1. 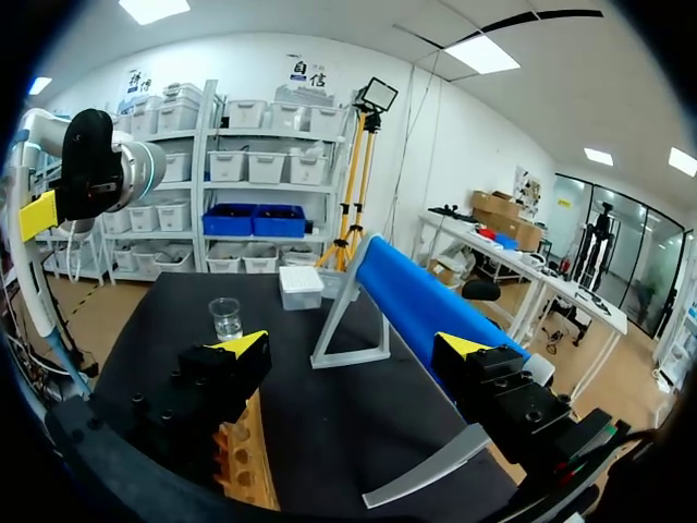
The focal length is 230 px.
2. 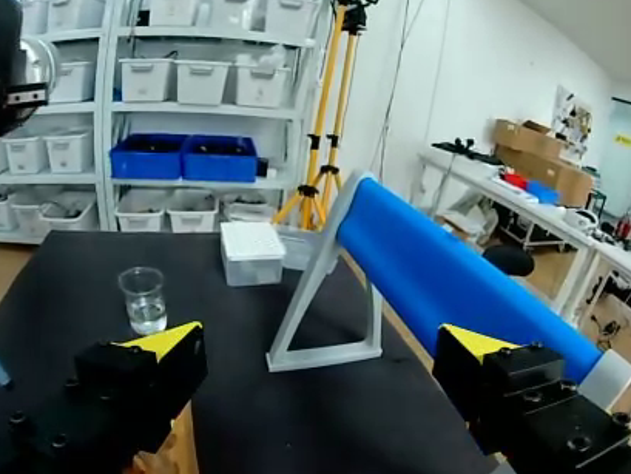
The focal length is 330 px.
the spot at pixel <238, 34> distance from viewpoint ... 1.43 metres
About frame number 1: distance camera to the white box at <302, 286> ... 0.57 metres
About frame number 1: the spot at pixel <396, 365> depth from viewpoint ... 0.43 metres
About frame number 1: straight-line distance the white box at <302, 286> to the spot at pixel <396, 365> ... 0.30 metres
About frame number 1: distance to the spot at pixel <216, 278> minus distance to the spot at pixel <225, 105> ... -0.94 metres
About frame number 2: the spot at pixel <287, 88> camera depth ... 2.02 metres
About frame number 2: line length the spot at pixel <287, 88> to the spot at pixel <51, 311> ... 1.99 metres
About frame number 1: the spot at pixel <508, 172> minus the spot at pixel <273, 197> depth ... 0.90 metres
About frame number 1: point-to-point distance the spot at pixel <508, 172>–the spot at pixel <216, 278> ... 4.17 metres
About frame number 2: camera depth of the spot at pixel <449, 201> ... 2.99 metres
